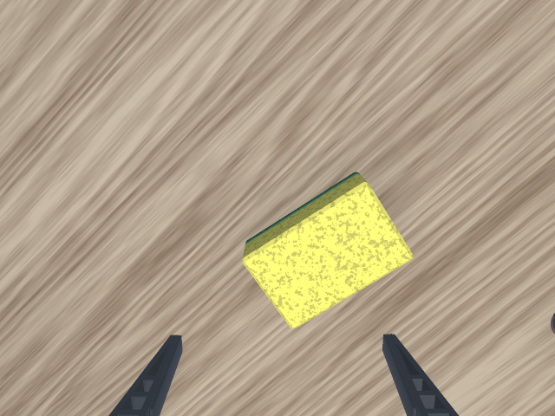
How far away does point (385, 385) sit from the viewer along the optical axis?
0.324 metres

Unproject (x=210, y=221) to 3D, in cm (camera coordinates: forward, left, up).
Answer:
(29.1, 4.3, -0.9)

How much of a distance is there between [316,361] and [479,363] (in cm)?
11.5

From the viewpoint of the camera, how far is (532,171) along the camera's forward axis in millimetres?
283

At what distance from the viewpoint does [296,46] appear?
263 millimetres

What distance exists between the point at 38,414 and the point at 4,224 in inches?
5.71

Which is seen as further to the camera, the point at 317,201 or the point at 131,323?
the point at 131,323

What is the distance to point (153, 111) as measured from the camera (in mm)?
272

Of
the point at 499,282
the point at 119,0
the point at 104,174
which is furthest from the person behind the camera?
the point at 499,282

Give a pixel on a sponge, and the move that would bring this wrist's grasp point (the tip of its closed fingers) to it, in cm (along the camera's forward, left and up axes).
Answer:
(325, 250), offset (10.7, -2.6, 2.1)

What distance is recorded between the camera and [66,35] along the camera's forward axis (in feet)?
0.855

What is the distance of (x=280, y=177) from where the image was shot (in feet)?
0.930

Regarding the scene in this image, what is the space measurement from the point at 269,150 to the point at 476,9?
0.470ft

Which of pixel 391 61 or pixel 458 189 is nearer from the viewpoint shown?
pixel 391 61

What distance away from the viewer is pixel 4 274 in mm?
300

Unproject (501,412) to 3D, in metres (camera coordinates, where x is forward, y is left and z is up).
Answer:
(0.331, -0.164, -0.150)

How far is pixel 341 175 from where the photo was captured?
0.929 feet

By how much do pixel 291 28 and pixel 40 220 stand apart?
0.649 feet
